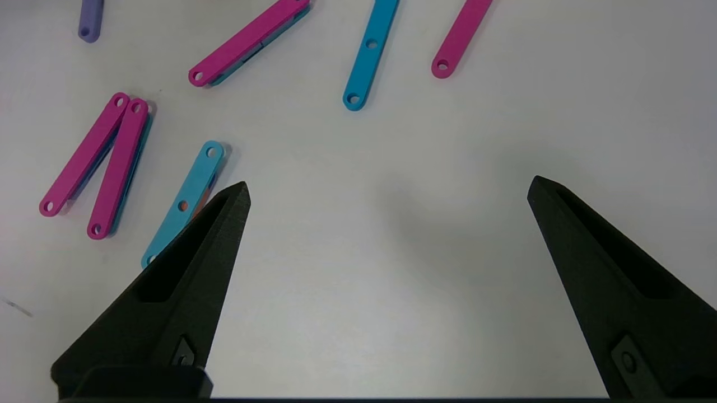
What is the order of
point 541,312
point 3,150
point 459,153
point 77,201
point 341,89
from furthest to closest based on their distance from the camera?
point 3,150 > point 77,201 > point 341,89 > point 459,153 > point 541,312

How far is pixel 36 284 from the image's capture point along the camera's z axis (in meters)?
0.32

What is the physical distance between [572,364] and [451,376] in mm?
79

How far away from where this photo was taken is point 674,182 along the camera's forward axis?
9.84 inches

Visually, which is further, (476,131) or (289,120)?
(289,120)

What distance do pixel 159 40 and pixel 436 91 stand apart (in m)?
0.27

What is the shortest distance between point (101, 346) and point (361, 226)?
219mm

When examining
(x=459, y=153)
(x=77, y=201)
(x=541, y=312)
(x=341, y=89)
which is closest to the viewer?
(x=541, y=312)

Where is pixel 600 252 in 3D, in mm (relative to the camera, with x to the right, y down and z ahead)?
(58, 11, 87)

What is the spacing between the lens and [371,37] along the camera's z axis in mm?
302

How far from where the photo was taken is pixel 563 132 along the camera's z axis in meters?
0.27

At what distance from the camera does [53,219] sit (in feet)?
1.09

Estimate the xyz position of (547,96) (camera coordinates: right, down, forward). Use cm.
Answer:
(14.1, -8.4, 27.6)

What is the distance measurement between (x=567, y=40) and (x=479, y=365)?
25.3 cm

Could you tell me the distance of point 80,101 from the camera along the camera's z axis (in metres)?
0.35

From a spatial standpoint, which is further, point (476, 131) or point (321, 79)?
point (321, 79)

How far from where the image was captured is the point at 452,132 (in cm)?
28.3

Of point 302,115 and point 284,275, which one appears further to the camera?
point 302,115

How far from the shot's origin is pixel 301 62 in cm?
31.7

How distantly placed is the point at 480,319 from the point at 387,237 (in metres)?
0.09

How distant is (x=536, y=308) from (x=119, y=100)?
1.281ft

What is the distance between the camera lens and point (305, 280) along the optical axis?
0.920 ft

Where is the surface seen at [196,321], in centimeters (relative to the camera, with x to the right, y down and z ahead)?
(-3.8, 2.7, 8.4)
